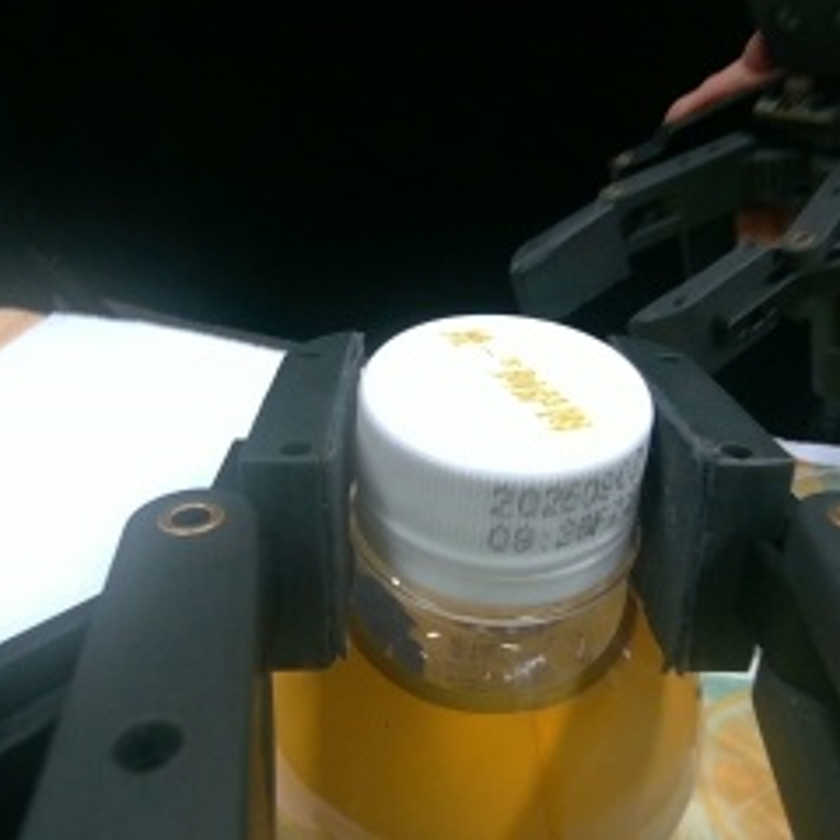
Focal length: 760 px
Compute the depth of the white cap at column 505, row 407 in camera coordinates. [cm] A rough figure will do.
9
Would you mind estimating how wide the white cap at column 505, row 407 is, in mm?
31
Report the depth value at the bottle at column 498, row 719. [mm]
87
